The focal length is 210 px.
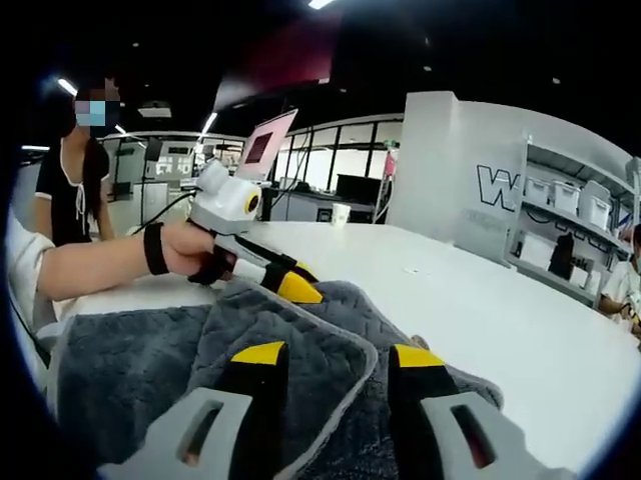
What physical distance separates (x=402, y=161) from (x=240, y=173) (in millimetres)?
2341

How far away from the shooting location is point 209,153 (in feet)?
16.51

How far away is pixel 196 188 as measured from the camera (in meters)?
0.19

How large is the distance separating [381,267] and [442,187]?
2.29m

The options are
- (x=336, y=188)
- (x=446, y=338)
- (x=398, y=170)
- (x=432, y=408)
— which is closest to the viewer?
(x=432, y=408)

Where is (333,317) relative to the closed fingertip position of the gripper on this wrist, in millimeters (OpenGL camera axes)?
(-11, -11, -74)

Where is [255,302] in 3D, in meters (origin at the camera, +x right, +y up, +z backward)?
(-0.069, -0.047, -0.175)

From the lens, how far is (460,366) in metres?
0.17

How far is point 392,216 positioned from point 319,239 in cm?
231.1

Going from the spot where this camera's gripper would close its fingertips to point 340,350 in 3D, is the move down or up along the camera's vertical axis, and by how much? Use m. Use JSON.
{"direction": "down", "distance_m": 0.020}

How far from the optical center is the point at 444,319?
0.859ft

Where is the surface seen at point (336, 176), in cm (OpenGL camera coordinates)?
(6.2, 160.8, -441.7)

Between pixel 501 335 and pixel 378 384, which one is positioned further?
pixel 501 335

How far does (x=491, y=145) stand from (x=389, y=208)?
1654mm

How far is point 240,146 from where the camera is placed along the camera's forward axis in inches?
207.80

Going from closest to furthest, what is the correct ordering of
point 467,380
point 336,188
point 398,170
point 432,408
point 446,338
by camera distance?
point 432,408
point 467,380
point 446,338
point 398,170
point 336,188

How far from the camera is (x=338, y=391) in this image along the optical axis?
113 mm

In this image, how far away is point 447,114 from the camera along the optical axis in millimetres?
1953

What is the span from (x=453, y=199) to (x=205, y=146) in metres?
6.39

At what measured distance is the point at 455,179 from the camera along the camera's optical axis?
2.11 m

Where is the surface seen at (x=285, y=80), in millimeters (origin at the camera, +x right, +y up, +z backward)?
(-136, 488, -449)

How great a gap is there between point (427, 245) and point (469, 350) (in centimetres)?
63.2

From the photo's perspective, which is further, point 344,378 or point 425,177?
point 425,177

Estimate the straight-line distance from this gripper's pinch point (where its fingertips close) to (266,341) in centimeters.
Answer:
5.8

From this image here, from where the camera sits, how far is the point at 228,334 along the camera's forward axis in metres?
0.14

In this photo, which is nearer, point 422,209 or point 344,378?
point 344,378

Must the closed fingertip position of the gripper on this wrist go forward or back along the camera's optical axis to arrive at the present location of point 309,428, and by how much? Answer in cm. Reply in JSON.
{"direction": "back", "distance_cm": 4.1}
